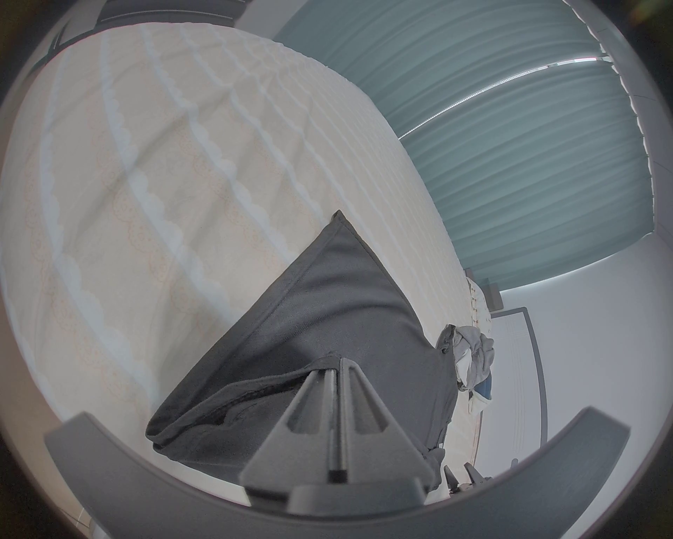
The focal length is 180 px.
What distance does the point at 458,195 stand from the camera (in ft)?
3.96

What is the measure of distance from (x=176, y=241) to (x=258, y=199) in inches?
3.40

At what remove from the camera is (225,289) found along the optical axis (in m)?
0.13

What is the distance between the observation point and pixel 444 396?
367 millimetres

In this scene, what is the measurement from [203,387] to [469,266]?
198.0cm

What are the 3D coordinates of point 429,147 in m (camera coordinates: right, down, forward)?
(0.690, -0.910, 1.100)

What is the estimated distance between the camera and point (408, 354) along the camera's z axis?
0.28 meters

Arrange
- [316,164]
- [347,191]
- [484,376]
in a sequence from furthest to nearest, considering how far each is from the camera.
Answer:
1. [484,376]
2. [347,191]
3. [316,164]

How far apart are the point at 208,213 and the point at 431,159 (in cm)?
152.8

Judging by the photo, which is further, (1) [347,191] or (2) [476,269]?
(2) [476,269]

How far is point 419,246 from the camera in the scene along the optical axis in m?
0.48

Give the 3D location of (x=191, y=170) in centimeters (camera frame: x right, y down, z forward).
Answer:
(-12.6, -8.7, 12.1)

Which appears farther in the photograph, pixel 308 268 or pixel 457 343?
pixel 457 343

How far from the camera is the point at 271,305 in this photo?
0.15 meters

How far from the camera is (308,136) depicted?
256 mm

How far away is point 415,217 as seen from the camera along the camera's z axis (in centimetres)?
54.8

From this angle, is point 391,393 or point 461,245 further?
point 461,245

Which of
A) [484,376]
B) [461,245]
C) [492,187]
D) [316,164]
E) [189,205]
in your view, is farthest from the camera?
[461,245]

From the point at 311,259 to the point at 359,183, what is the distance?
216 millimetres

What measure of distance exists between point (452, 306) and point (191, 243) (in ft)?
2.56

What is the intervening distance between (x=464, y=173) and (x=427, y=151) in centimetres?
32.1

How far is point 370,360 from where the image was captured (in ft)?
0.70

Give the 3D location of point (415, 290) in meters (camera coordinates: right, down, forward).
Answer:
(0.175, 0.045, 0.380)
